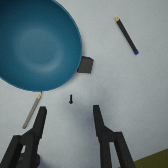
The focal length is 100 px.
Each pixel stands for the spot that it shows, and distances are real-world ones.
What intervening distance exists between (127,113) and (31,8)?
42.5 centimetres

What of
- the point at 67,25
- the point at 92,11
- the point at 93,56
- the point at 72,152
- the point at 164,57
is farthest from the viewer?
the point at 72,152

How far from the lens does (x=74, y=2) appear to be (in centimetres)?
20.6

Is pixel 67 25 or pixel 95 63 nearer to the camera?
pixel 67 25

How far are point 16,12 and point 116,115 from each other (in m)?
0.400

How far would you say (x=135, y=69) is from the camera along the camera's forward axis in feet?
1.065

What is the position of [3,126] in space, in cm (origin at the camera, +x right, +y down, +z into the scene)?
(-22.4, 11.9, 28.2)

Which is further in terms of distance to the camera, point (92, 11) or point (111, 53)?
point (111, 53)

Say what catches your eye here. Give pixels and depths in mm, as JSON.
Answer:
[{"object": "bowl", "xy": [30, 43], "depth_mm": 211}, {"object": "pencil", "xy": [31, 111], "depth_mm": 276}, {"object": "block", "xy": [85, 65], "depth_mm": 236}, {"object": "bolt", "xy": [70, 100], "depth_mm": 300}]

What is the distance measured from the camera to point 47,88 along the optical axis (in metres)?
0.226

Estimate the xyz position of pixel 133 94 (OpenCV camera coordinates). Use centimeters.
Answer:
(17.3, 3.7, 37.2)

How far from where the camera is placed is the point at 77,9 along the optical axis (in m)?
0.213

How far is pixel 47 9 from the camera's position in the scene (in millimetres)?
180

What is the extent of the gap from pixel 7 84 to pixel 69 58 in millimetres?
157

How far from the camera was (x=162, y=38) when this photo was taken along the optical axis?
0.990 ft

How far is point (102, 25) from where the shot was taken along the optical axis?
241mm

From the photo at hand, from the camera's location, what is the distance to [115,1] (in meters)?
0.227

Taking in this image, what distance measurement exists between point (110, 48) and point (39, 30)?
17.2 centimetres
